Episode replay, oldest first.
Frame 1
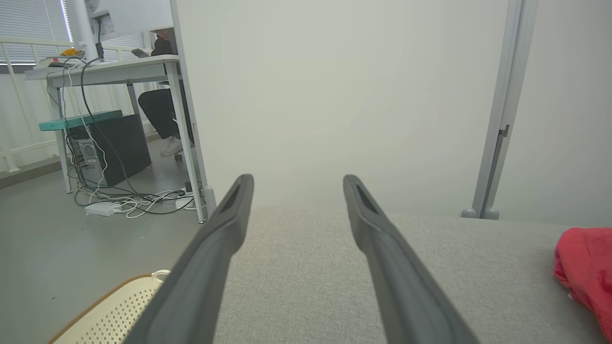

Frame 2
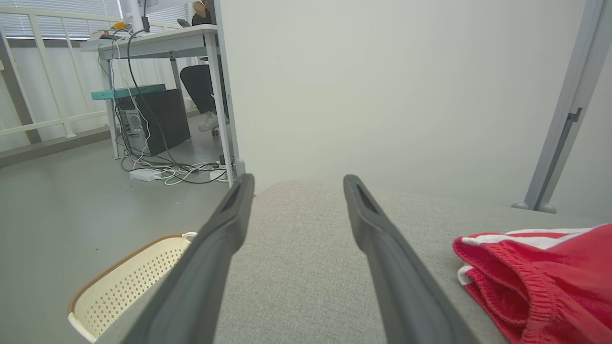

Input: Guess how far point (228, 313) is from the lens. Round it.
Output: ~24 cm
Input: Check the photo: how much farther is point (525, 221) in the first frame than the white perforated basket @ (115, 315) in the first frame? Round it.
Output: ~12 cm
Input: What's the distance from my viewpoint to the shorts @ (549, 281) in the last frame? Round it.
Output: ~17 cm
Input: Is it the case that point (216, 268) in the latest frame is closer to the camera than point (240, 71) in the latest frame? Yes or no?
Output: yes
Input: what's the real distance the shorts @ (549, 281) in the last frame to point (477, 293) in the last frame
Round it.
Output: ~7 cm
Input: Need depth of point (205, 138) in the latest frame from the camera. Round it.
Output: ~213 cm
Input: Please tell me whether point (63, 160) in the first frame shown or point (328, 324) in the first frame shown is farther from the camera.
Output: point (63, 160) in the first frame shown
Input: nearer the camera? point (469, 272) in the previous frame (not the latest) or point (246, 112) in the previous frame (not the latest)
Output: point (469, 272) in the previous frame (not the latest)
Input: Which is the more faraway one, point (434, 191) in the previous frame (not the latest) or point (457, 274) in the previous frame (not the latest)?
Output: point (434, 191) in the previous frame (not the latest)
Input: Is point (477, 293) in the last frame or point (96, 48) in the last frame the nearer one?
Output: point (477, 293) in the last frame
